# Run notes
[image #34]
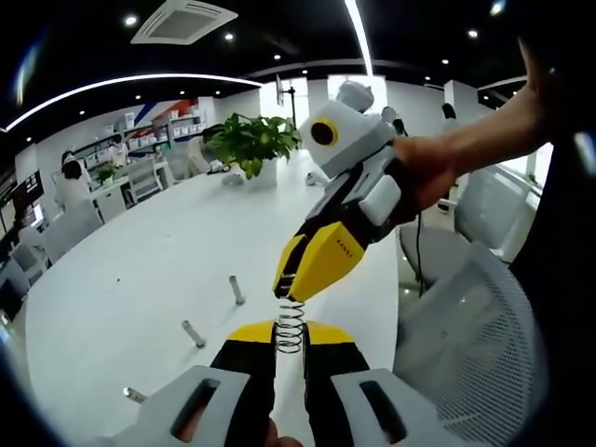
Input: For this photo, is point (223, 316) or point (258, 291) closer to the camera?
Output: Point (223, 316).
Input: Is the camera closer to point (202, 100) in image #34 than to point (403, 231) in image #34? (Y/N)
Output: N.
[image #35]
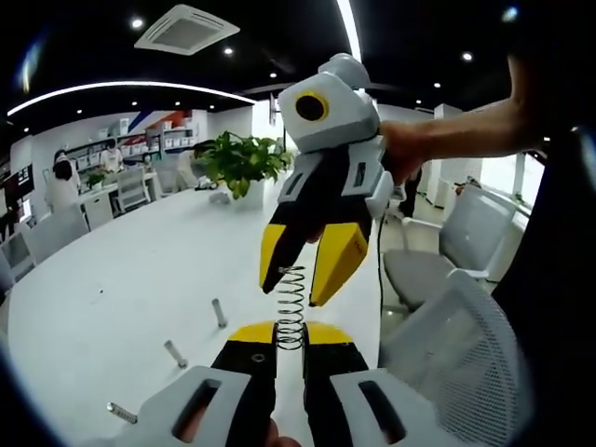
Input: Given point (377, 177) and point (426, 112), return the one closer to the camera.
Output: Point (377, 177).
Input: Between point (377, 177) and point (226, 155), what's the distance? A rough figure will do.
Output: 69 centimeters.
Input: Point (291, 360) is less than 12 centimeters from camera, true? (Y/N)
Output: N.
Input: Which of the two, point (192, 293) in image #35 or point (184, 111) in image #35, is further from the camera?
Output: Point (184, 111) in image #35.
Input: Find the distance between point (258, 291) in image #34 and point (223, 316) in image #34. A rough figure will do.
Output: 8 centimeters.
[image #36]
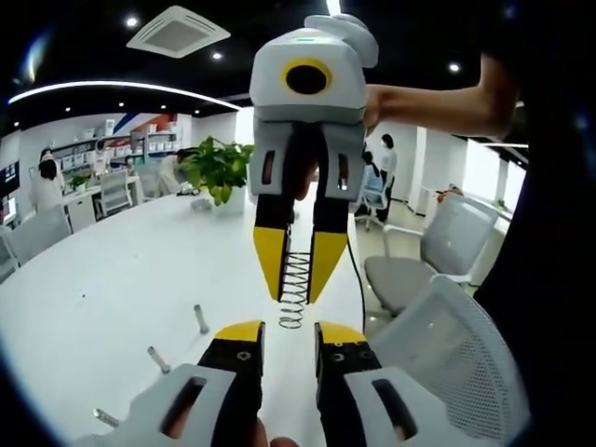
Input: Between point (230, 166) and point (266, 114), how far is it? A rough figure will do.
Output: 62 centimeters.
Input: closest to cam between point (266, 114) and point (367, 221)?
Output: Point (266, 114).
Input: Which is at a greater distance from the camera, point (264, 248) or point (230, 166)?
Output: Point (230, 166).
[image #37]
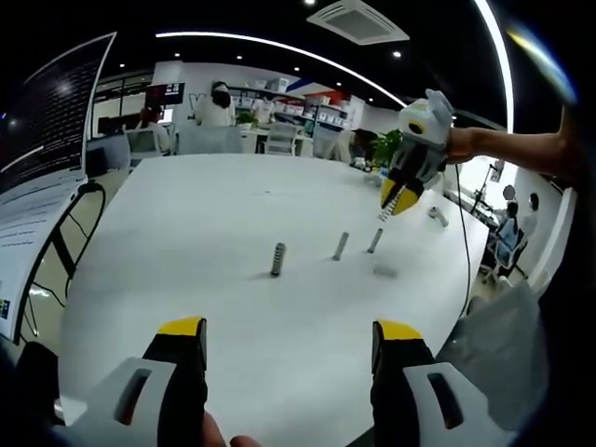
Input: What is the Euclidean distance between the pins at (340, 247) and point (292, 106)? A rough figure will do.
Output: 609 centimeters.
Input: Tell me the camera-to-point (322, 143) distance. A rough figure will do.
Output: 209 centimeters.
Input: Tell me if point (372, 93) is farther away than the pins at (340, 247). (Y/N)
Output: Y.
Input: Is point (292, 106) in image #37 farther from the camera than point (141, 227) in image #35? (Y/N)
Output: Y.
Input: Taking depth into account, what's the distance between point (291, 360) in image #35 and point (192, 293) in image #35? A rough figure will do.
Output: 24 centimeters.
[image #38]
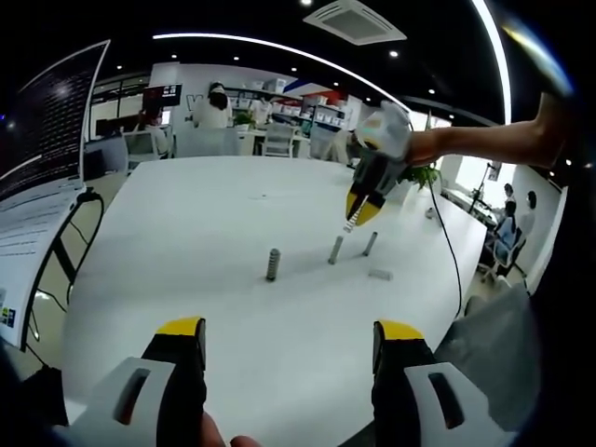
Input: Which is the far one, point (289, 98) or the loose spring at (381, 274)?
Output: Point (289, 98).
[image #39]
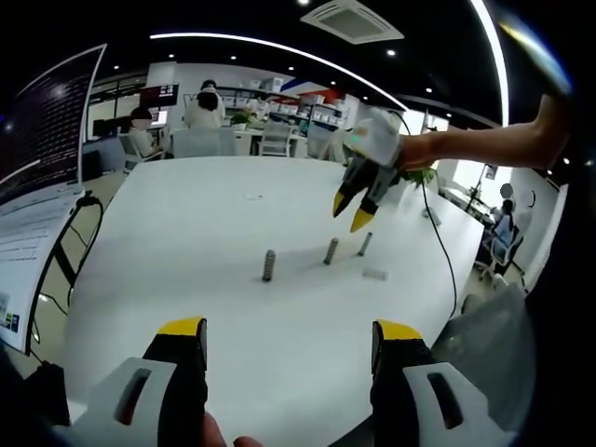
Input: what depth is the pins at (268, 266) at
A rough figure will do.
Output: 30 centimeters.
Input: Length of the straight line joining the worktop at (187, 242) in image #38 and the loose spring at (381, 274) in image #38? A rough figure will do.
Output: 39 centimeters.
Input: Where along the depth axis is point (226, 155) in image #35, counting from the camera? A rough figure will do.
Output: 68 centimeters.
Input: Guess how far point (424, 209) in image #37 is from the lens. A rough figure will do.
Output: 86 centimeters.
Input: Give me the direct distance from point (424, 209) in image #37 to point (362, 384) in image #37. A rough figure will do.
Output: 97 centimeters.
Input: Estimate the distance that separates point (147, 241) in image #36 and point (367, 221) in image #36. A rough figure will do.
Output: 323 centimeters.
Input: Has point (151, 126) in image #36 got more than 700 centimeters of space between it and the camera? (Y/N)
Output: N.
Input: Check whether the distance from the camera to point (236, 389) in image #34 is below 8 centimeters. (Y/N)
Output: Y.
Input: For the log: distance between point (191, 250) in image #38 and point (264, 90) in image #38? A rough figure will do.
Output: 601 centimeters.
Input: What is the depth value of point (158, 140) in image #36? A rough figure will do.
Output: 455 centimeters.
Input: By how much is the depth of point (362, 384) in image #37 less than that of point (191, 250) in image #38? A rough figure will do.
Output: 16 centimeters.
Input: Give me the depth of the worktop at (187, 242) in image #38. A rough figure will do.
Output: 35 centimeters.
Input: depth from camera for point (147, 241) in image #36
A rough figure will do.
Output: 53 centimeters.
